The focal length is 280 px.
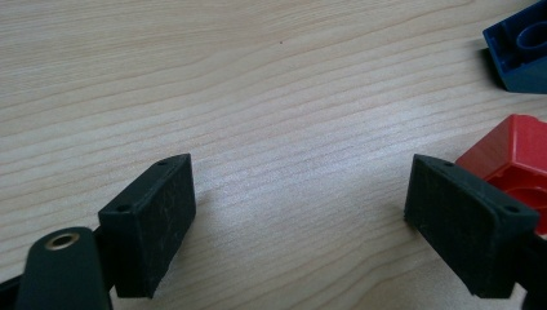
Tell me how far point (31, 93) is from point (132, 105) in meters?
0.049

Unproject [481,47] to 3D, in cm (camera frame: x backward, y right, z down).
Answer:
(-14.5, 10.9, -5.7)

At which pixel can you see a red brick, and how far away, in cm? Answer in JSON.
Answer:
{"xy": [515, 149], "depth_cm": 7.9}

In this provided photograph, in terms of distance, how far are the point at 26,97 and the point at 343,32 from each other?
0.158 meters

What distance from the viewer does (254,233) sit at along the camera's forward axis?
10.0 centimetres

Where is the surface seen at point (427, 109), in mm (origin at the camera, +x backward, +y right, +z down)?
(-126, 69, -21)

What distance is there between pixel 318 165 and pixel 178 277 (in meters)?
0.064

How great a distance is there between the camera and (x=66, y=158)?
0.114 meters

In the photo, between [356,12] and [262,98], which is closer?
[262,98]

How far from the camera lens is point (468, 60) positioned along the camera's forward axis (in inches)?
5.53

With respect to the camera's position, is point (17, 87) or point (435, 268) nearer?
point (435, 268)

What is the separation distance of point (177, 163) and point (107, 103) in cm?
7.3

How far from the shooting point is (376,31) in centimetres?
15.1

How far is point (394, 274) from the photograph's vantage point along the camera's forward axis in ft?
0.305

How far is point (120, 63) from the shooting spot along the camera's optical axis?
13.9cm

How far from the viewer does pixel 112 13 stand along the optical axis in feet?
0.517

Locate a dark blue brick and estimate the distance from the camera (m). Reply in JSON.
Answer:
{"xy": [523, 54], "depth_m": 0.124}

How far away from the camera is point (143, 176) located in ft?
0.238

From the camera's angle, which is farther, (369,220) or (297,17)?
(297,17)
